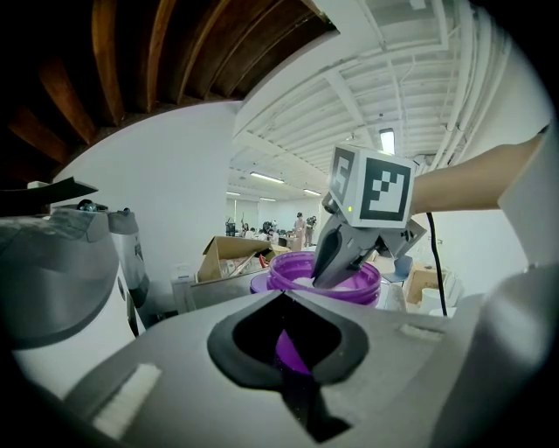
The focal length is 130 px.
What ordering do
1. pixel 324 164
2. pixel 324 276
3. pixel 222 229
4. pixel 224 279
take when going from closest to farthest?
pixel 324 276 < pixel 224 279 < pixel 222 229 < pixel 324 164

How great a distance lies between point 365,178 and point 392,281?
2.671 meters

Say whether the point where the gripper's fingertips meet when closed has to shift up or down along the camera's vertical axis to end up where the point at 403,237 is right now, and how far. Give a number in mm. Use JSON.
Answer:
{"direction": "up", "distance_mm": 41}

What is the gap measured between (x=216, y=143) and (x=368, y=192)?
5.106 feet

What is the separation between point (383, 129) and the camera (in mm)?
1177

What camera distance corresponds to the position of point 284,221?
16.584 feet

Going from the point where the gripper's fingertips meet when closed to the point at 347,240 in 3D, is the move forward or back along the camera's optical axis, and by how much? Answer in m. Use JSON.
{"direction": "forward", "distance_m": 0.036}

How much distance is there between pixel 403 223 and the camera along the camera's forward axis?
0.320ft

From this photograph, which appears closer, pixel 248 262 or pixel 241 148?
pixel 248 262

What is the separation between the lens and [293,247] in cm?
428.7

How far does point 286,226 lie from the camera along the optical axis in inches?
197.66

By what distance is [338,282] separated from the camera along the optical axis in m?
0.161

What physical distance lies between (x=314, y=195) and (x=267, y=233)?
92.93 inches

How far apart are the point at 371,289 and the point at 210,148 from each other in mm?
1565

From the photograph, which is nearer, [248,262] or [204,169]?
[248,262]

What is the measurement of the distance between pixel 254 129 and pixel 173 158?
153.0 centimetres

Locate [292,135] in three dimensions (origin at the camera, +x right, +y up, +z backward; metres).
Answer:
(0.204, 1.612, -2.072)

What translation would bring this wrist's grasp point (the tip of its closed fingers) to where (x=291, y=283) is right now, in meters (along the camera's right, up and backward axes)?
(0.004, -0.012, -0.031)

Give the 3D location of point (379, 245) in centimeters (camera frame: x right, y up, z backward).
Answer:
(12.0, -2.4, -13.7)

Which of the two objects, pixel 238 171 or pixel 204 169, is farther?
pixel 238 171

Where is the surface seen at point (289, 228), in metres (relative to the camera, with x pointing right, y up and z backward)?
(0.337, -0.122, -4.996)

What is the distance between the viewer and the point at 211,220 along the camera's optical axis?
1286 mm

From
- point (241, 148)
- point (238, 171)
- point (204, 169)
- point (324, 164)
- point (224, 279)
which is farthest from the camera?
point (238, 171)

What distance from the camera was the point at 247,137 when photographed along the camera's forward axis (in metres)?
2.012

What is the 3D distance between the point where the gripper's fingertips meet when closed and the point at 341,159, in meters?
0.132

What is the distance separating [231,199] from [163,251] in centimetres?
410.4

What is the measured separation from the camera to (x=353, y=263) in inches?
5.46
